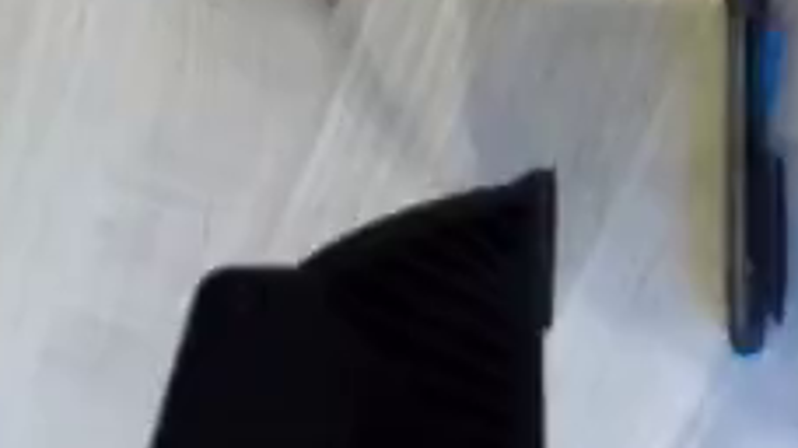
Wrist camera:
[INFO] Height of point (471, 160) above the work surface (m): 0.000
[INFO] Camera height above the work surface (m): 0.335
